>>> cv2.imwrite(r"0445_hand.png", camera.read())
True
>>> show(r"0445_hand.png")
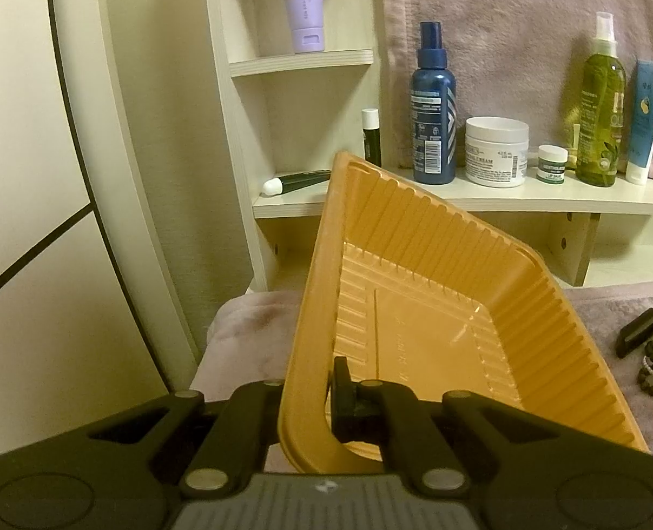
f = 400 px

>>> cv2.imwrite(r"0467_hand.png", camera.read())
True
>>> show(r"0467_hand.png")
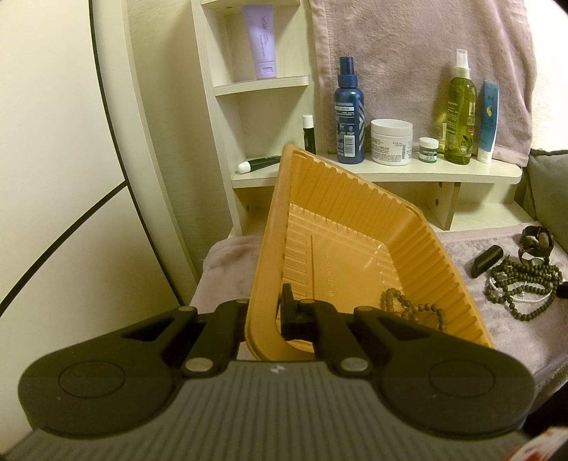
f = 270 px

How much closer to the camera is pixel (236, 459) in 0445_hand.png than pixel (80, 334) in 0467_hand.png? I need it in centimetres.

23.1 cm

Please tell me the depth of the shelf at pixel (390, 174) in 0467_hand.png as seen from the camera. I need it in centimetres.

about 33.1 cm

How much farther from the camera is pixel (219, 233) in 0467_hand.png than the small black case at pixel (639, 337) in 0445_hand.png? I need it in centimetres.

27.9 cm

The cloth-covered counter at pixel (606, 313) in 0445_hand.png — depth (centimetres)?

about 32.0 cm

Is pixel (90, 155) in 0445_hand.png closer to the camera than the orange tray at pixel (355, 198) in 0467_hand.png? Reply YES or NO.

NO

